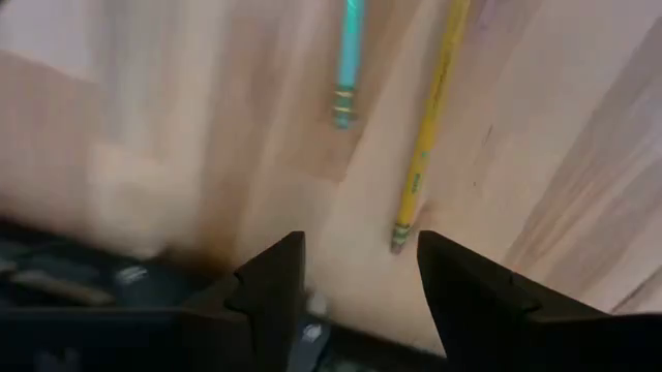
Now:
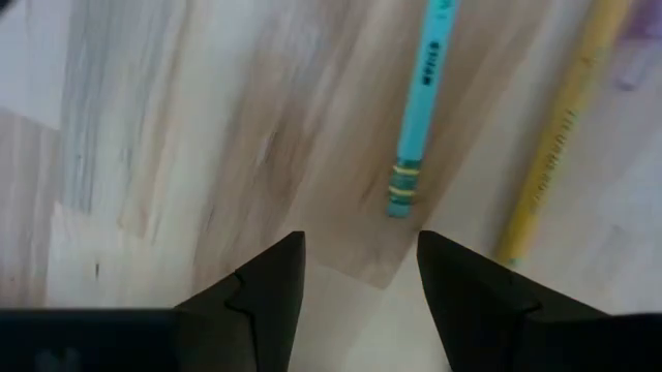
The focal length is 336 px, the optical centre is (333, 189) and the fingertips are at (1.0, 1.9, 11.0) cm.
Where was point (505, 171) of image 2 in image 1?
[414, 87]
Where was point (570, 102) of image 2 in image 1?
[450, 37]
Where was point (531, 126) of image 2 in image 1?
[428, 54]
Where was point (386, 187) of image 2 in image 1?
[333, 106]
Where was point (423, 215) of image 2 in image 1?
[363, 120]
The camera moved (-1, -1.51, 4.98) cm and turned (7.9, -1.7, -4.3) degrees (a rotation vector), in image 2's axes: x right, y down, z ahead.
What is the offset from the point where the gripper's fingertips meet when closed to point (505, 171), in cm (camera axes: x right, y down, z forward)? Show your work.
Match in image 1: (414, 87)
Lens distortion: small
Without the rotation = (414, 87) rotated by (-7.9, 1.7, 4.3) degrees = (428, 142)
Shift in x = 428 - 505 = -77 px
Pixels from centre = 428 - 333 = 95 px
Depth = (focal length × move right - pixels from centre × move ahead) / shift = (336 × (-1) - 95 × 4.98) / (-77) = (-336 - 473.1) / (-77) = -809.1 / (-77) = 10.5 cm
Right of the camera = (x - centre x) × depth / focal length = (505 - 333) × 10.5 / 336 = 5.4 cm
Down from the camera = (y - centre y) × depth / focal length = (171 - 189) × 10.5 / 336 = -0.6 cm
Offset = (right, down, depth) - fingertips = (5.4, -0.6, 10.5) - (1.0, 1.9, 11.0) = (4.4, -2.5, -0.5) cm
Would closing now pinch that exact spot? no
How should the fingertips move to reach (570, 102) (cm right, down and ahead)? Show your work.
Match in image 1: (450, 37)
Lens distortion: small
Without the rotation = (450, 37) rotated by (-7.9, 1.7, 4.3) degrees = (464, 98)
Shift in x = 464 - 570 = -106 px
Pixels from centre = 464 - 333 = 131 px
Depth = (focal length × move right - pixels from centre × move ahead) / shift = (336 × (-1) - 131 × 4.98) / (-106) = (-336 - 652.38) / (-106) = -988.38 / (-106) = 9.3 cm
Right of the camera = (x - centre x) × depth / focal length = (570 - 333) × 9.3 / 336 = 6.6 cm
Down from the camera = (y - centre y) × depth / focal length = (102 - 189) × 9.3 / 336 = -2.4 cm
Offset = (right, down, depth) - fingertips = (6.6, -2.4, 9.3) - (1.0, 1.9, 11.0) = (5.6, -4.3, -1.7) cm
Would closing now pinch that exact spot? no
